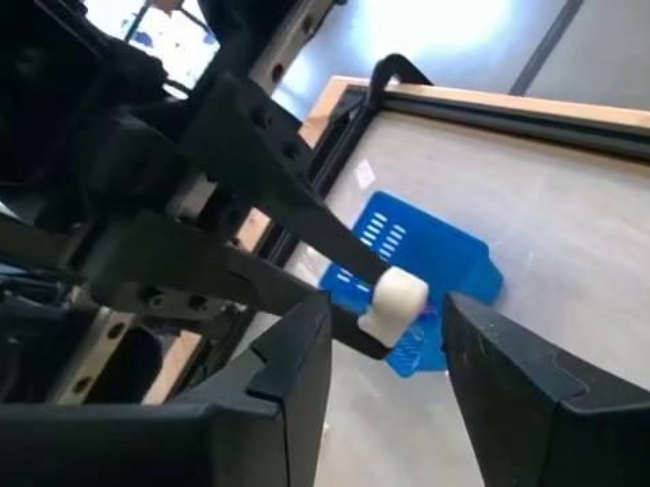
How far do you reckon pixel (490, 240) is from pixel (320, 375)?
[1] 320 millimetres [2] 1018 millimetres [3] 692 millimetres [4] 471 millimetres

[1] 320 millimetres

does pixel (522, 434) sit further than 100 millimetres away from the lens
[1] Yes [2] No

[2] No

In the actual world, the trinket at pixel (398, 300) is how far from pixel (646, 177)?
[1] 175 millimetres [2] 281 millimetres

[2] 281 millimetres

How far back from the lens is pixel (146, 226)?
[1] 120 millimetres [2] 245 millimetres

[1] 120 millimetres

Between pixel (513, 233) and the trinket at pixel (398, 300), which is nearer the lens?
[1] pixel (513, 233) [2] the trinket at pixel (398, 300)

[2] the trinket at pixel (398, 300)

